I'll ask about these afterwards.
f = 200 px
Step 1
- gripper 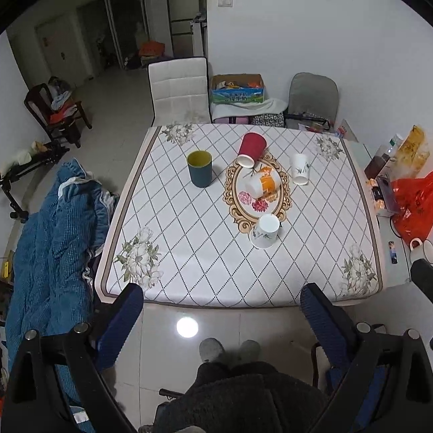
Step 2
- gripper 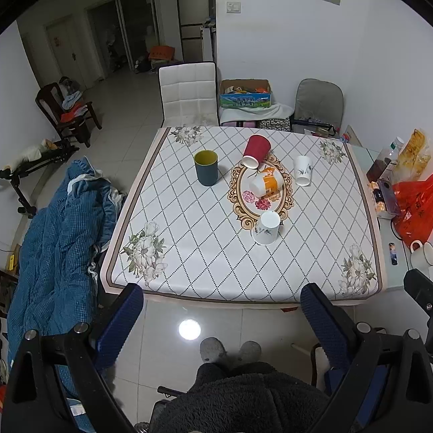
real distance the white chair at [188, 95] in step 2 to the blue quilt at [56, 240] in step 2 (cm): 129.0
